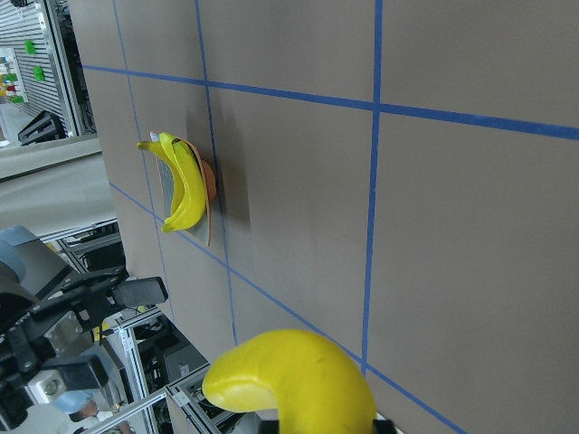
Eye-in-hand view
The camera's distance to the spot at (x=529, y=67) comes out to 35 centimeters.
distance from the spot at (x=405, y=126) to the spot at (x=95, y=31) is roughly 104 centimeters
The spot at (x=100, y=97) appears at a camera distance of 129 centimeters.
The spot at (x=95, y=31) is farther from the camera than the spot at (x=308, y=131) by 56 centimeters.
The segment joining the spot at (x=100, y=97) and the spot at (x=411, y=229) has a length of 114 centimeters.
